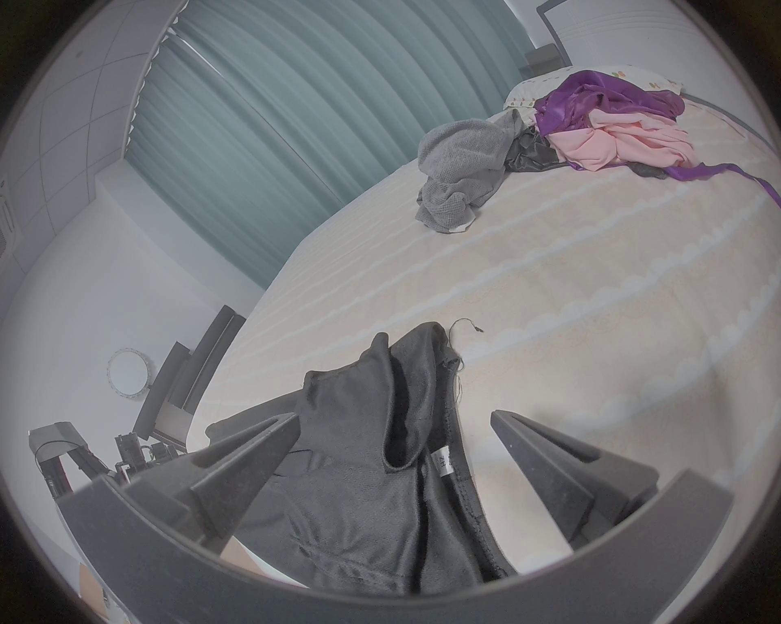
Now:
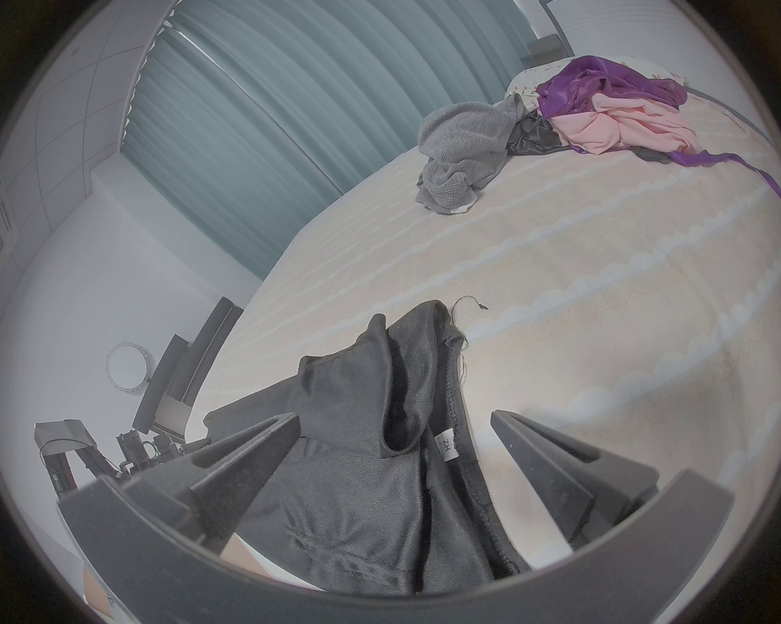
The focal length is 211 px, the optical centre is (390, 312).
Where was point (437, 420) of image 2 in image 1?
[434, 438]
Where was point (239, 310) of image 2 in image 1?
[241, 319]
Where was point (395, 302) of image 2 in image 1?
[396, 322]
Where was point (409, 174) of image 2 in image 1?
[409, 188]
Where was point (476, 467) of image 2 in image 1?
[470, 482]
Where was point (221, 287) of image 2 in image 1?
[223, 295]
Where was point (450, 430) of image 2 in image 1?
[446, 448]
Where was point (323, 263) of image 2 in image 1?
[325, 277]
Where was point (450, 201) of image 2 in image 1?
[449, 220]
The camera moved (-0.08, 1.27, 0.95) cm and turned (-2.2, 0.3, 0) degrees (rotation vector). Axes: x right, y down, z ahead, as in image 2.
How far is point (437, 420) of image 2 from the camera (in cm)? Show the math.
Same point in image 1: (434, 438)
Lens distortion: too large to triangulate
Depth ≈ 12.9 cm
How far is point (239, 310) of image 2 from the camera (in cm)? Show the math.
Same point in image 1: (241, 319)
Lens distortion: too large to triangulate
Depth ≈ 209.9 cm
